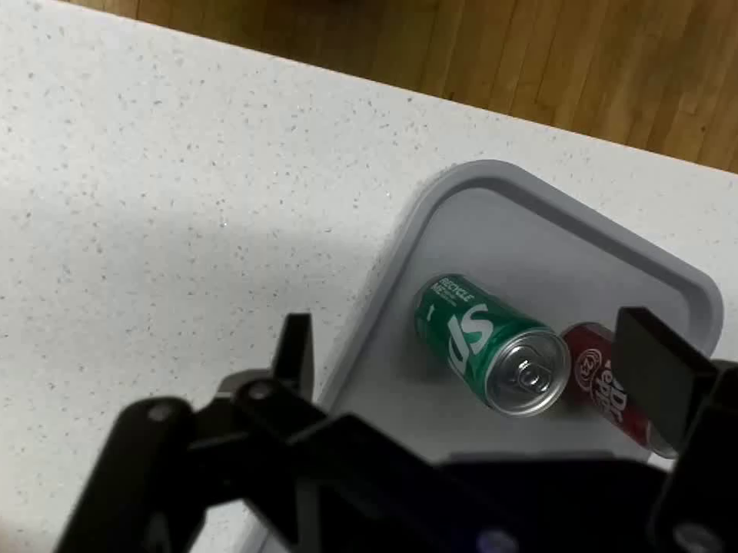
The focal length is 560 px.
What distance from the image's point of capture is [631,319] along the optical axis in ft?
0.495

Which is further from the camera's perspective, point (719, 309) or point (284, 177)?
point (719, 309)

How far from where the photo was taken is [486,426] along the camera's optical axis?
45.1 centimetres

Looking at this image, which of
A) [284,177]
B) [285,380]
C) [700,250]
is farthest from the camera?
[700,250]

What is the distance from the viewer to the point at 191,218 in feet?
1.114

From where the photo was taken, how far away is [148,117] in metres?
0.316

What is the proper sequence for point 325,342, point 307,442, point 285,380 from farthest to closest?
point 325,342
point 285,380
point 307,442

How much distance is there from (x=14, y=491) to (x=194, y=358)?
14.1 cm

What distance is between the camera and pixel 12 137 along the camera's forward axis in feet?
0.982

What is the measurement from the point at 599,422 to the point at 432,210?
0.255 metres

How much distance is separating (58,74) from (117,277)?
0.386ft

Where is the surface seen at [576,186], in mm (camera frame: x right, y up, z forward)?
(152, 66, 412)

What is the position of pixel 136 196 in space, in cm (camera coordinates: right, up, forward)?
(-13.7, 4.7, 32.7)

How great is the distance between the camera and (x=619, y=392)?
378mm

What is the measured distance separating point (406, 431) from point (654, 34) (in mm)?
1332

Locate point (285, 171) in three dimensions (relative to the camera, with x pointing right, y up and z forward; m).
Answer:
(-0.052, 0.065, 0.348)

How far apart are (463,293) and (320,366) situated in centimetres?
11.4

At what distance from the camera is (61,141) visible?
0.307 metres

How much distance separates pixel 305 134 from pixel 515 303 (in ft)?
0.660

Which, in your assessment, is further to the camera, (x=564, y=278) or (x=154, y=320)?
(x=564, y=278)

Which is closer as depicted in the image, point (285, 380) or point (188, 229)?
point (285, 380)

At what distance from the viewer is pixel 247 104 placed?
330mm

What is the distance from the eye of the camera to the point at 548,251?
419 millimetres
